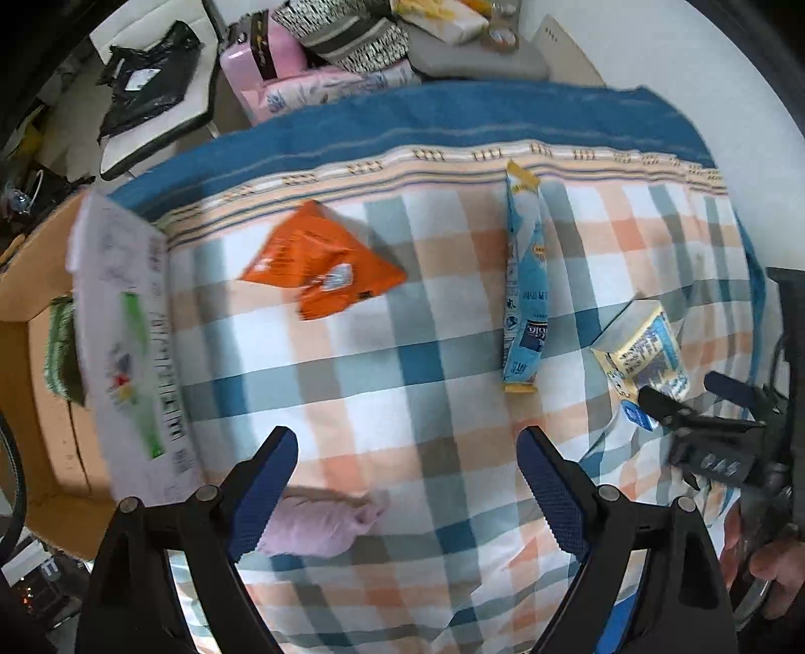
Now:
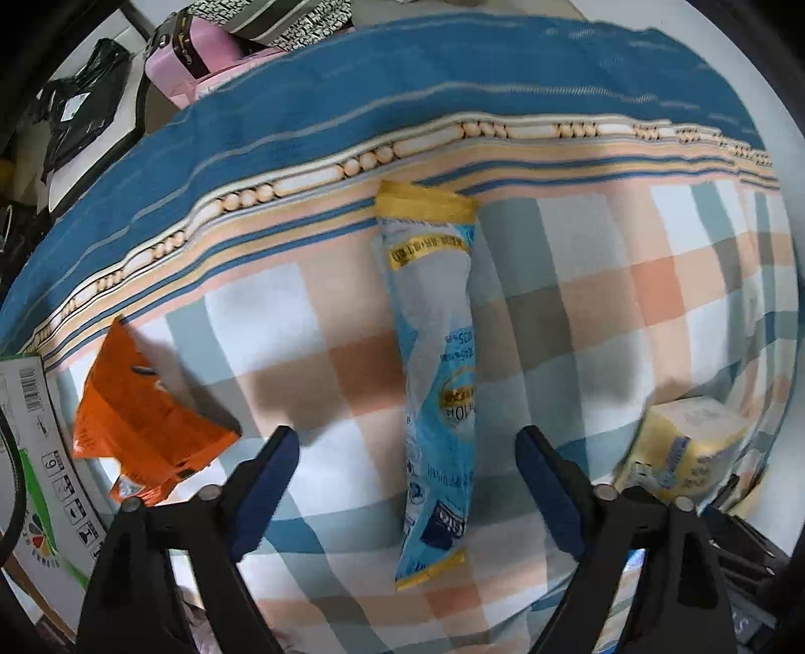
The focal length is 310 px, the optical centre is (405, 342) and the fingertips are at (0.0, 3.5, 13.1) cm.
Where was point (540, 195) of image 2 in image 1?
[565, 182]
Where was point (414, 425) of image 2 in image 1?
[516, 272]
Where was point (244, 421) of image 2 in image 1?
[410, 271]
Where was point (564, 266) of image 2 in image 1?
[577, 214]
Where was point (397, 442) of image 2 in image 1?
[502, 294]
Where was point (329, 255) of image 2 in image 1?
[471, 191]
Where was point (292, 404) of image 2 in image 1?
[447, 260]
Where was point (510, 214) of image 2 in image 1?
[552, 188]
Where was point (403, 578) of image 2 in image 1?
[509, 379]
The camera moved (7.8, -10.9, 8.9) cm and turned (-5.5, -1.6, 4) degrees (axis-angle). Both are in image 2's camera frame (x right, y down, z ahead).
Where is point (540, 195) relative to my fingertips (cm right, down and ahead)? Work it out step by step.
Match in image 1: (565, 182)
Lens distortion: too large to triangulate
Depth by eye ~ 11.2 cm
Right of the camera ~ 5.7 cm
Down from the camera ~ -6.3 cm
Offset = (right, down, depth) - fingertips = (5.7, -6.3, 11.2) - (0.0, 3.5, 13.1) = (5.7, -9.8, -1.9) cm
Between the fingers? no
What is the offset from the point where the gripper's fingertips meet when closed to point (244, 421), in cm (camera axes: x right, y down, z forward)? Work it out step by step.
Match in image 1: (410, 271)
Lens distortion: too large to triangulate
Depth by eye ~ 12.1 cm
Right of the camera ~ -7.2 cm
Down from the camera ~ 3.5 cm
Offset = (right, down, depth) - fingertips = (-7.2, 3.5, 12.1) - (0.0, 3.5, 13.1) = (-7.2, 0.0, -1.0) cm
Between the fingers? no
